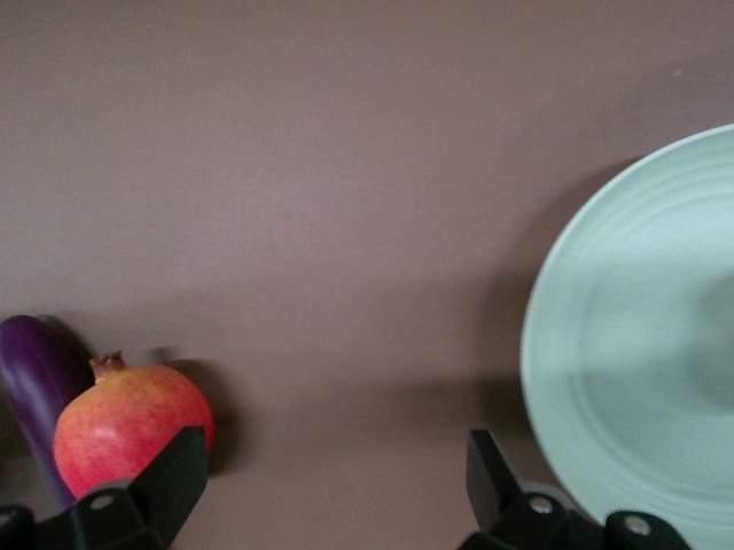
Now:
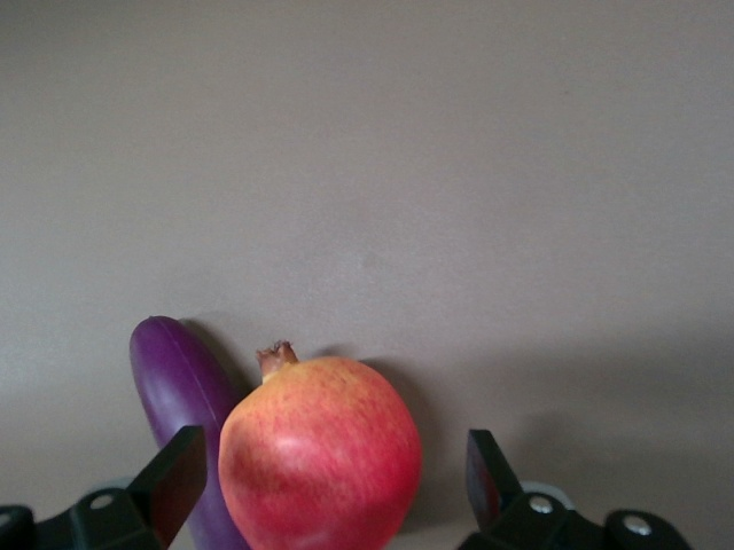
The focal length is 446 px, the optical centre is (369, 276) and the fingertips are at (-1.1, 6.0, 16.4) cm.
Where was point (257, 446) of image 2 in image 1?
[76, 437]
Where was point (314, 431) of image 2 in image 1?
[115, 429]
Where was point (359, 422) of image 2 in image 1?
[151, 422]
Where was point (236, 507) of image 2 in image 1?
[63, 473]
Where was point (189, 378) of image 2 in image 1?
[43, 371]
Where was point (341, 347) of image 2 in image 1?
[168, 349]
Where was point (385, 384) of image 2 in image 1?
[186, 387]
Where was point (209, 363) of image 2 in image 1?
[61, 358]
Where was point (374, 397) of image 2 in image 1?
[169, 401]
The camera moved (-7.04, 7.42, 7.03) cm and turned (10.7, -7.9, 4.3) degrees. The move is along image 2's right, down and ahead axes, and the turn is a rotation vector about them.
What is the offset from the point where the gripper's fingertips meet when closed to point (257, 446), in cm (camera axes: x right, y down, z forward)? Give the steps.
Same point in image 1: (76, 437)
Lens distortion: small
Without the rotation = (76, 437) rotated by (-10.7, 7.9, -4.3) degrees = (151, 542)
Shift in x = 151 − 257 = -106 px
Pixels from centre = 151 − 369 = -218 px
Depth = (focal length × move right − pixels from centre × move ahead) ÷ shift = (446 × (-7.04) − (-218) × 7.03) ÷ (-106) = (-3139.84 − (-1532.54)) ÷ (-106) = -1607.3 ÷ (-106) = 15.2 cm
Right of the camera = (x − centre x) × depth ÷ focal length = (257 − 369) × 15.2 ÷ 446 = -3.8 cm
Down from the camera = (y − centre y) × depth ÷ focal length = (446 − 276) × 15.2 ÷ 446 = 5.8 cm
Offset = (right, down, depth) − fingertips = (-3.8, 5.8, 15.2) − (-1.1, 6.0, 16.4) = (-2.7, -0.2, -1.2) cm
If I closed now, would that point be between the fingertips? maybe
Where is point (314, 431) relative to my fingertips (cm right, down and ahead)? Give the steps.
Same point in image 1: (115, 429)
Lens distortion: small
Without the rotation = (115, 429) rotated by (-10.7, 7.9, -4.3) degrees = (188, 533)
Shift in x = 188 − 314 = -126 px
Pixels from centre = 188 − 369 = -181 px
Depth = (focal length × move right − pixels from centre × move ahead) ÷ shift = (446 × (-7.04) − (-181) × 7.03) ÷ (-126) = (-3139.84 − (-1272.43)) ÷ (-126) = -1867.41 ÷ (-126) = 14.8 cm
Right of the camera = (x − centre x) × depth ÷ focal length = (314 − 369) × 14.8 ÷ 446 = -1.8 cm
Down from the camera = (y − centre y) × depth ÷ focal length = (431 − 276) × 14.8 ÷ 446 = 5.1 cm
Offset = (right, down, depth) − fingertips = (-1.8, 5.1, 14.8) − (-1.1, 6.0, 16.4) = (-0.7, -0.9, -1.6) cm
If I closed now, would that point be between the fingertips? maybe
